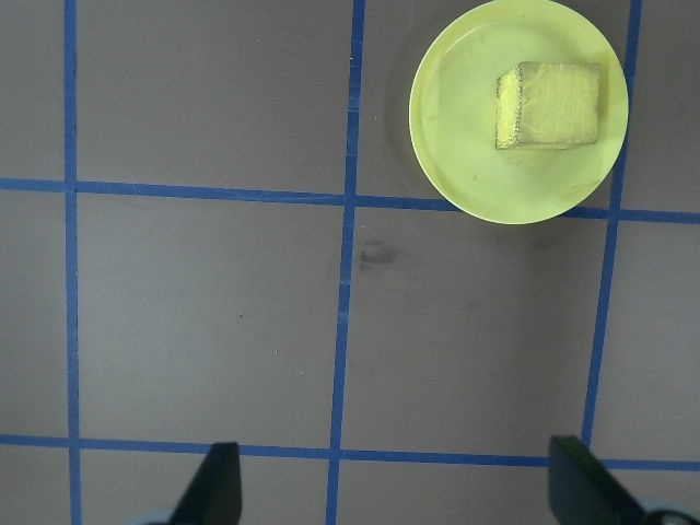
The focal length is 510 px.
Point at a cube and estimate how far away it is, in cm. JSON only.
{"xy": [545, 101], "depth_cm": 38.6}
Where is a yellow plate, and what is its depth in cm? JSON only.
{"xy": [509, 186], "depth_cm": 44.6}
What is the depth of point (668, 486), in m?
0.493
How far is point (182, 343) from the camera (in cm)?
46.2
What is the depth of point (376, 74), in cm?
43.4
